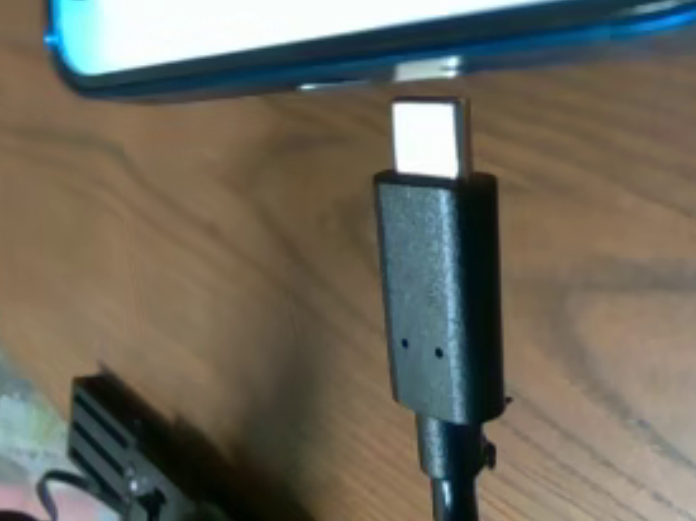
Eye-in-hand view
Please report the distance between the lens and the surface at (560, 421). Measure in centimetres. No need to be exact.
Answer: 28 centimetres.
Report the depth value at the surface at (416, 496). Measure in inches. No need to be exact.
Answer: Maybe 13 inches.
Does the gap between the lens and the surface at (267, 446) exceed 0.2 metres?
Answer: Yes.
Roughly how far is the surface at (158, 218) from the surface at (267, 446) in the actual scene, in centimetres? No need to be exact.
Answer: That's roughly 16 centimetres.
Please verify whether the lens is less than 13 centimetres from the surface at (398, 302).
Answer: Yes.
